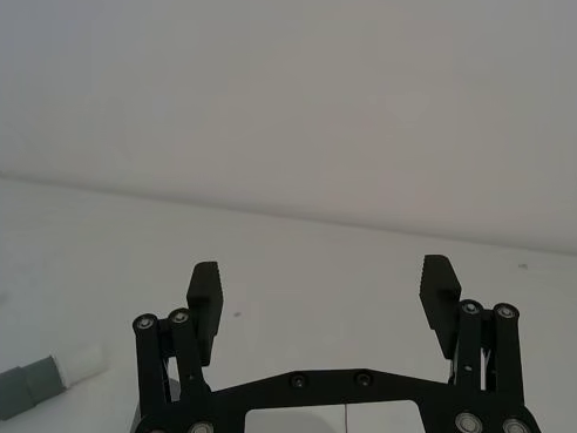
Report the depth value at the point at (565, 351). 31.7 cm
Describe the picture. A black two-fingered gripper is held open over a plain white surface with a pale wall behind it, and a grey and white cylindrical object lies at the lower left.
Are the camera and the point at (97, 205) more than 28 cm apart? Yes
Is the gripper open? Yes, it's open.
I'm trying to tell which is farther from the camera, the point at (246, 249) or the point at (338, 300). The point at (246, 249)
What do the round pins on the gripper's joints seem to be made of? They seem to be made of metal.
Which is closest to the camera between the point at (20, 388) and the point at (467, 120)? The point at (20, 388)
